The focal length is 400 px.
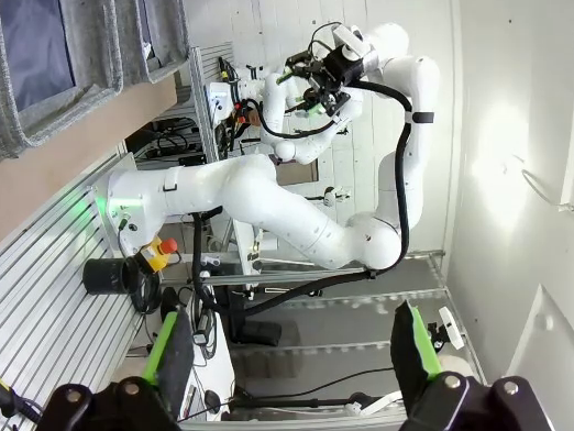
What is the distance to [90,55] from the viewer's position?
0.536 meters

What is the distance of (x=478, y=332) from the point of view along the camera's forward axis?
311.1 centimetres

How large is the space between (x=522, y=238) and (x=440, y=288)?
56.06 inches

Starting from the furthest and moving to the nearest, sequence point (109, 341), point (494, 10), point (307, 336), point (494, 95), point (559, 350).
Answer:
point (307, 336), point (494, 95), point (494, 10), point (559, 350), point (109, 341)

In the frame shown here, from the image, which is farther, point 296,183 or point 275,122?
point 296,183

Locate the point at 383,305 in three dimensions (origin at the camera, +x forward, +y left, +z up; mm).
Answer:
(3567, -894, -825)

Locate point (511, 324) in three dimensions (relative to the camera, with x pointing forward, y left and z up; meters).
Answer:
(2.528, -1.650, -0.792)

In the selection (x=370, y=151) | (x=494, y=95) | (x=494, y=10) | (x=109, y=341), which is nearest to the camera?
(x=109, y=341)

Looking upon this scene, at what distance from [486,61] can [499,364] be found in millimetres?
2337

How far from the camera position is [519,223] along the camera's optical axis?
95.58 inches

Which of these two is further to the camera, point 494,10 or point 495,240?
point 495,240

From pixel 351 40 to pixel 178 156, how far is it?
1.603 metres

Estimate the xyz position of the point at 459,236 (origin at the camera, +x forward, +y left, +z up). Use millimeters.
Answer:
(3589, -1650, -203)

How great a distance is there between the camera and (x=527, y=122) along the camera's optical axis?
219.5cm

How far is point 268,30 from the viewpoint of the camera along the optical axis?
10.522 feet

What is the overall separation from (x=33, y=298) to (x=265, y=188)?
515 millimetres

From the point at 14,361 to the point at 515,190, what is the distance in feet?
9.353

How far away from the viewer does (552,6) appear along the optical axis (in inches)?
64.81

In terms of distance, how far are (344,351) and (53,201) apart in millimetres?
2902

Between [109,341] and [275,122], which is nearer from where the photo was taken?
[109,341]

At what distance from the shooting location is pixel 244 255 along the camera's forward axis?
7.250 ft

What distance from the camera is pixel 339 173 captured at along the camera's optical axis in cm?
369.2

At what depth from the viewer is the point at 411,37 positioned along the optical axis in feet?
10.312
